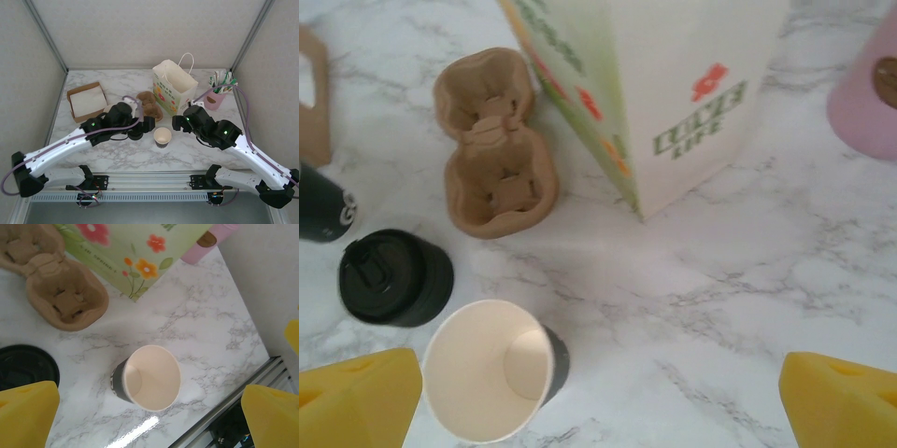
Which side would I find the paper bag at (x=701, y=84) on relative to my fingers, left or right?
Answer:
Right.
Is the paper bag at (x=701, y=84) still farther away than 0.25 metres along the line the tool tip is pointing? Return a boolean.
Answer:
False
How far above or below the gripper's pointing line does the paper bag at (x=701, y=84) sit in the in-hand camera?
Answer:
Up: 0.059 metres.
